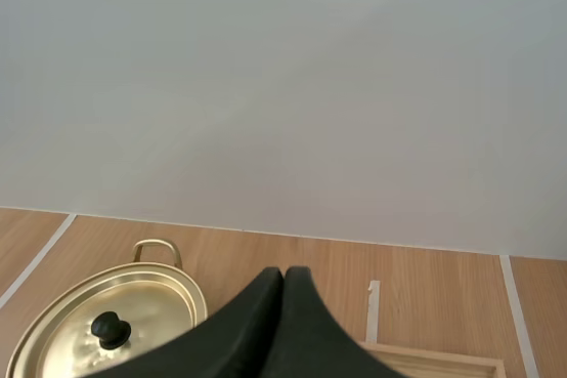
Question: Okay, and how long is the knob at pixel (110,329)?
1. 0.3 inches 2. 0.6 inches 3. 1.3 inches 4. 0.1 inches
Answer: 3

